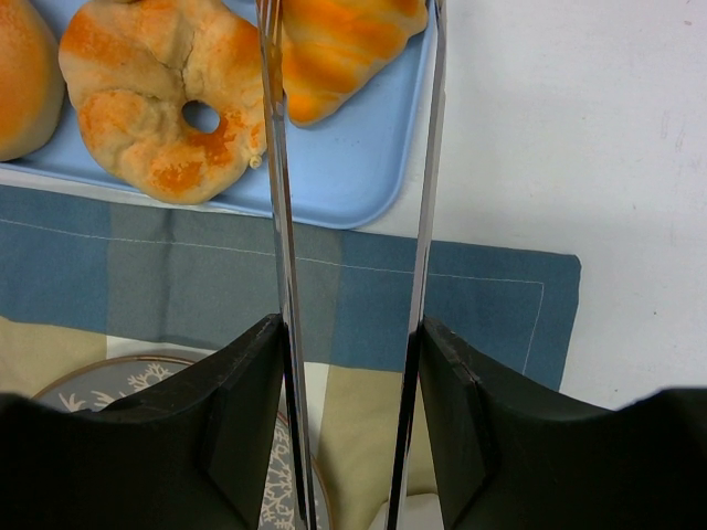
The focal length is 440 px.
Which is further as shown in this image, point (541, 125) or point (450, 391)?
point (541, 125)

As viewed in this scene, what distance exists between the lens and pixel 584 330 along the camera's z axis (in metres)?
0.255

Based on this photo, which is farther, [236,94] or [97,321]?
[97,321]

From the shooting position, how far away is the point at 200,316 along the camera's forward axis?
25.9cm

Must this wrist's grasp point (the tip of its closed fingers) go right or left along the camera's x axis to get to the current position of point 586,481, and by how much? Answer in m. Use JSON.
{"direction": "right", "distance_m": 0.025}

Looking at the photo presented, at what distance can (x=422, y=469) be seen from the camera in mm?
263

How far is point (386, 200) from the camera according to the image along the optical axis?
0.804ft

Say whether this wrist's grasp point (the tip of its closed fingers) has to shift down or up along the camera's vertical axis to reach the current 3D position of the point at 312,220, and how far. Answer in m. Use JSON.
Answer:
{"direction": "up", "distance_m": 0.045}

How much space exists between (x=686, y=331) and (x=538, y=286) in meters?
0.093

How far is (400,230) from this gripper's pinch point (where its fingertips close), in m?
0.115

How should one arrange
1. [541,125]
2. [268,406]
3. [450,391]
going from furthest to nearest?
[541,125]
[268,406]
[450,391]

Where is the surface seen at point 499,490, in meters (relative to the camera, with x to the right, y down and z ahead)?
(0.023, 0.034, 0.065)

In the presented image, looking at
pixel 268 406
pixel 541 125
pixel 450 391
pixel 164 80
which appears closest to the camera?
pixel 450 391

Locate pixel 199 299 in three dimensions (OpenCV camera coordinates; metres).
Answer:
(-0.089, 0.022, 0.258)

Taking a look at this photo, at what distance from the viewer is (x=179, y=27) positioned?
0.207m

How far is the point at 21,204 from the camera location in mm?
254

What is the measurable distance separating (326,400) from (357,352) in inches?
1.37

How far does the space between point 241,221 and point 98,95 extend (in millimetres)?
93

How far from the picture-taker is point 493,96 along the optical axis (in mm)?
243

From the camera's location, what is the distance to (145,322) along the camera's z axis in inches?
10.22

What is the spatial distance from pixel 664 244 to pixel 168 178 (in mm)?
277

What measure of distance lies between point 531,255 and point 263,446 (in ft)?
0.634

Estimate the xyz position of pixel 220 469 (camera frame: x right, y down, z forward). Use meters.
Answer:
(-0.024, 0.039, 0.081)

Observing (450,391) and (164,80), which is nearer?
(450,391)

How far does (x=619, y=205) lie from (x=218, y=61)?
0.232 m

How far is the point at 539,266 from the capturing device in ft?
0.820

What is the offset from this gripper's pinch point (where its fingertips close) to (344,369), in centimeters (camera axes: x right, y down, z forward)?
(-0.3, 4.2, 11.0)
